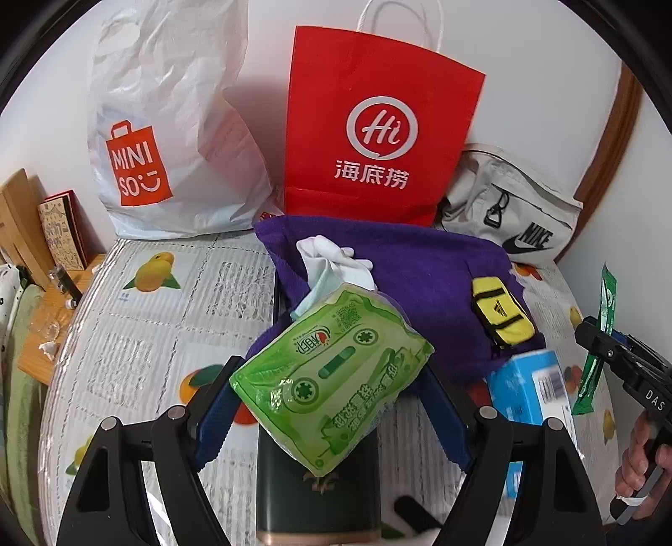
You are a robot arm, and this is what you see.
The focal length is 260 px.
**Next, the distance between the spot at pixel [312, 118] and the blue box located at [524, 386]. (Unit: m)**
Approx. 0.368 metres

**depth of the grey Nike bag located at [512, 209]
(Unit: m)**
Approx. 0.327 metres

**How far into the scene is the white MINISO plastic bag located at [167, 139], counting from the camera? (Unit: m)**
Approx. 0.175 metres

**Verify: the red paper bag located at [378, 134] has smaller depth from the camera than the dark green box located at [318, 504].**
No

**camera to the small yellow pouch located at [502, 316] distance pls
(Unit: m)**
Approx. 0.282 metres

